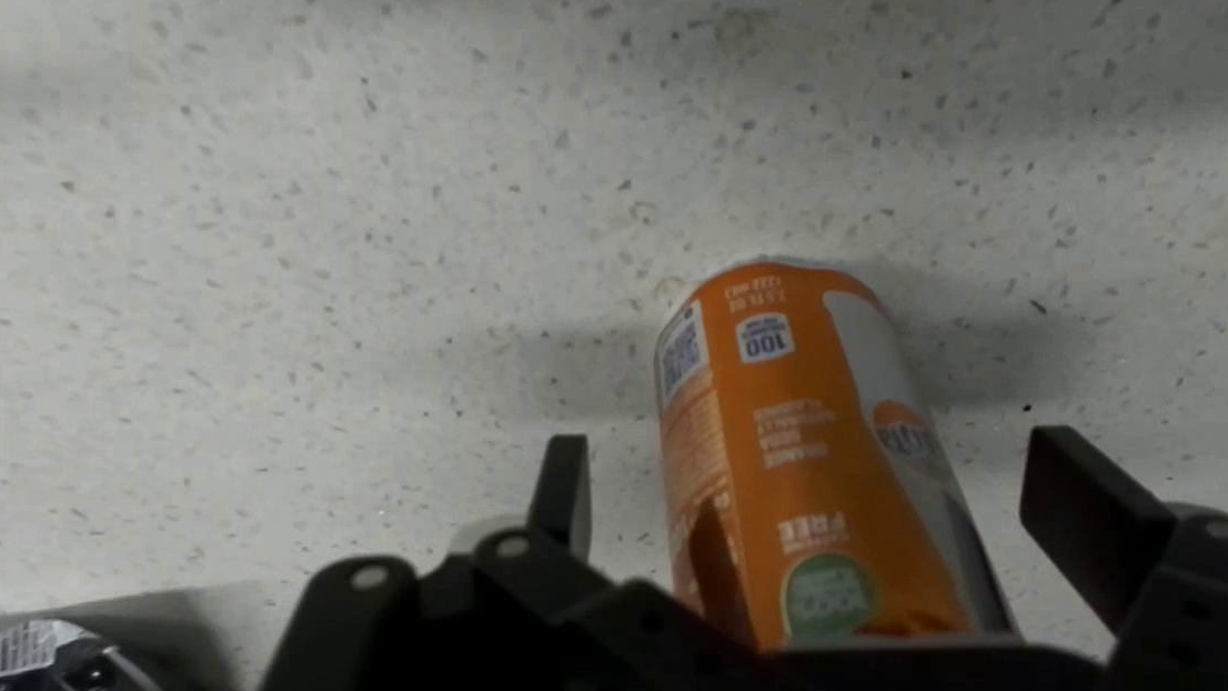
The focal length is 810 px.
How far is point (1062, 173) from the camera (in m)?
0.167
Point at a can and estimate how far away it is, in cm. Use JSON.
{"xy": [796, 424], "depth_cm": 14.4}
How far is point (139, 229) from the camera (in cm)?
16.7
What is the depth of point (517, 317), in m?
0.185
